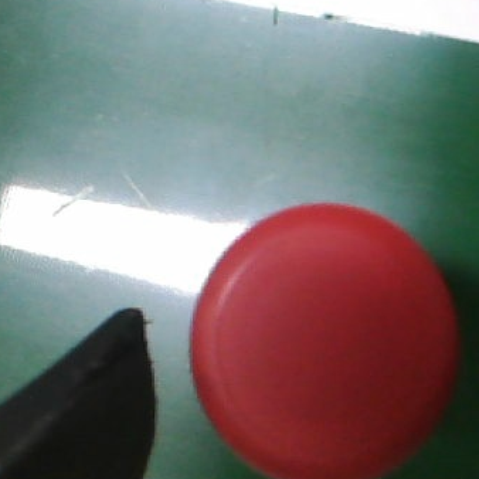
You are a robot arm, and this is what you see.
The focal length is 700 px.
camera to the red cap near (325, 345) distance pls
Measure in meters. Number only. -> 0.101
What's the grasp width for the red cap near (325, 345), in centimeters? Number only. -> 4.1
